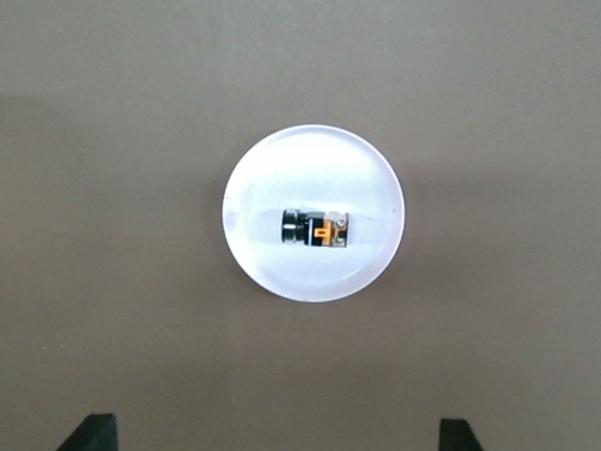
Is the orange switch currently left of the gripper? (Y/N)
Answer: N.
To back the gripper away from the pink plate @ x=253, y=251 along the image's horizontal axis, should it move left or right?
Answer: Right.
